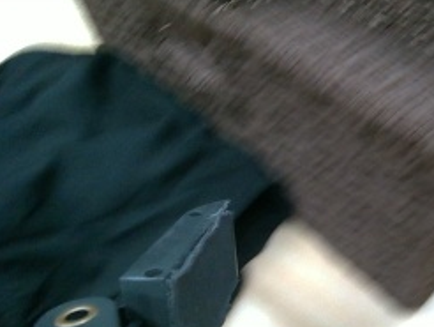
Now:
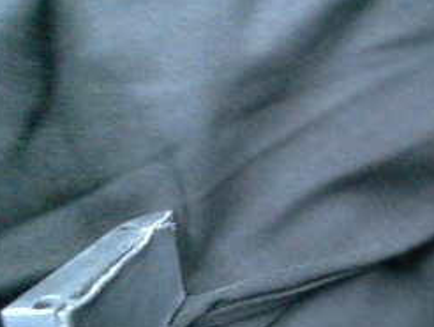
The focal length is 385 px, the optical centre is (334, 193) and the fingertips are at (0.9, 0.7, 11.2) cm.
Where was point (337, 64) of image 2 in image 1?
[179, 220]
